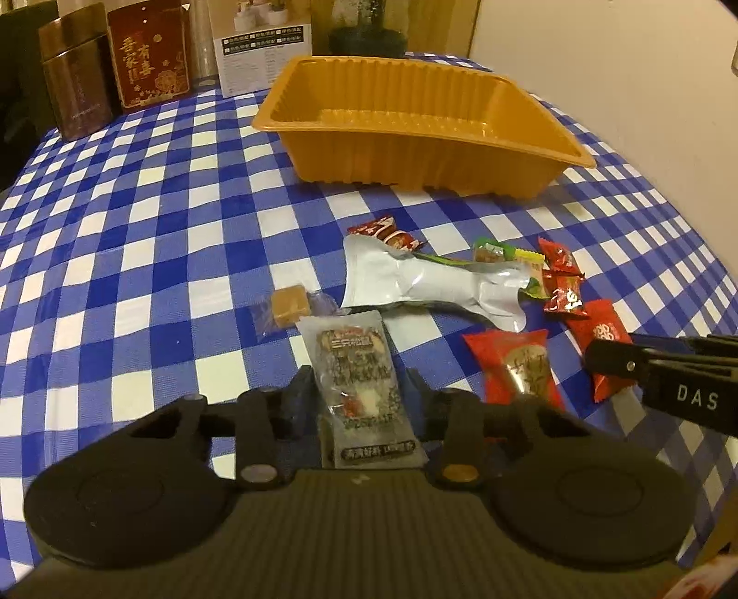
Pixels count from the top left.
viewer distance to the grey snack packet at (x=365, y=387) - 14.6 cm.
the spot at (x=388, y=542) vs the spot at (x=506, y=78) nearer - The spot at (x=388, y=542).
the spot at (x=547, y=231) depth from viewpoint - 26.1 cm.
the spot at (x=585, y=187) depth (from camera) - 31.8 cm.
